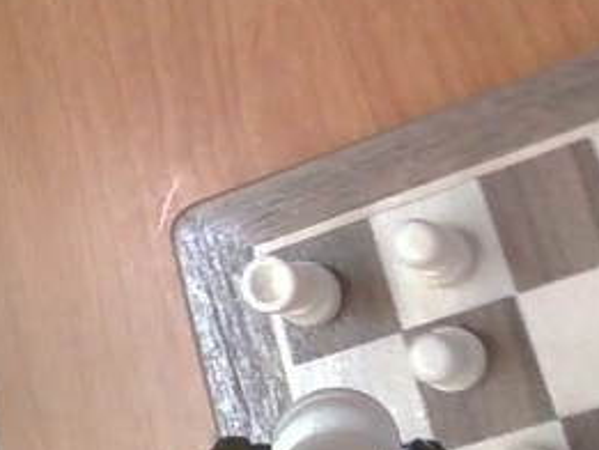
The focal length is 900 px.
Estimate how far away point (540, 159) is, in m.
0.223
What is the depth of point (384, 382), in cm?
22.5
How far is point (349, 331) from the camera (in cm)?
23.0
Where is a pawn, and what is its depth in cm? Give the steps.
Position in the image: (446, 359)
Edge pixels: (409, 359), (485, 359)
Span in the image = 485 - 409 = 76 px
Actual span ≈ 1.9 cm
Depth = focal length · actual span / span in the image = 900 · 1.9 / 76 = 22.5 cm
